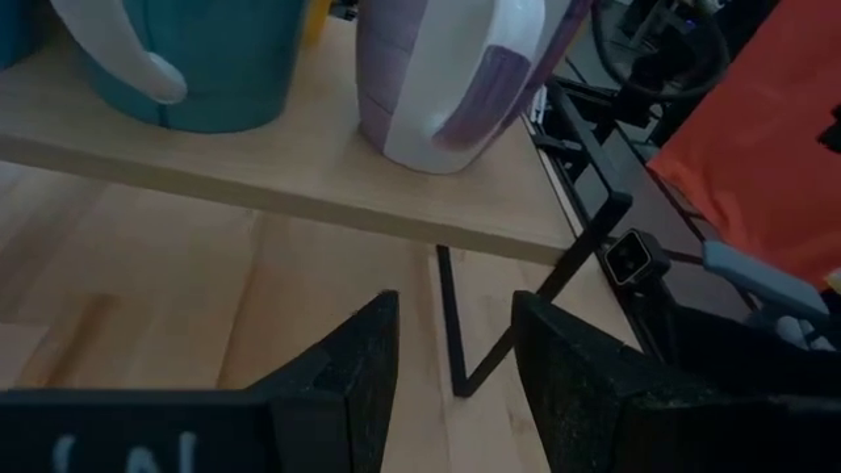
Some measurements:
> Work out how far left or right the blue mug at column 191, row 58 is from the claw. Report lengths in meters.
left 0.088 m
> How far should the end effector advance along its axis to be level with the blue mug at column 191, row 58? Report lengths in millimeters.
~56 mm
